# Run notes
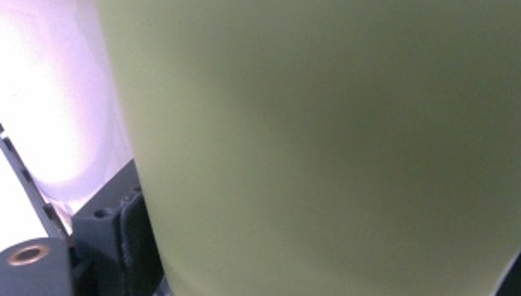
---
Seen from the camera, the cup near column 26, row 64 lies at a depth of 0.109 m.
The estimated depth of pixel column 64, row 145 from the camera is 0.127 m.
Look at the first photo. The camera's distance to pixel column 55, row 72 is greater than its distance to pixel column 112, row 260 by 0.041 m.
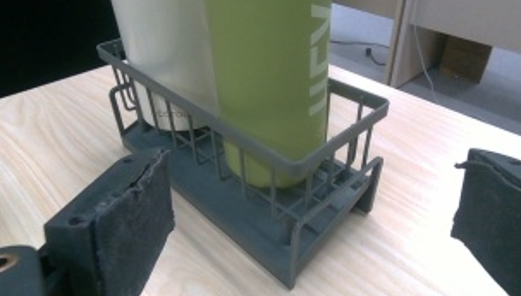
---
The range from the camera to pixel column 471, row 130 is 0.388 m.
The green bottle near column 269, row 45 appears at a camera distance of 0.191 m.
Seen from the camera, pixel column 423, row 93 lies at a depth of 1.739 m.
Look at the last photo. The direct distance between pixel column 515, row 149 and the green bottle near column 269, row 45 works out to 0.309 m.
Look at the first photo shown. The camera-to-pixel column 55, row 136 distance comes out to 0.125 m.
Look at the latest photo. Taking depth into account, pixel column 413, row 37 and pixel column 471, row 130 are 1.460 m apart.
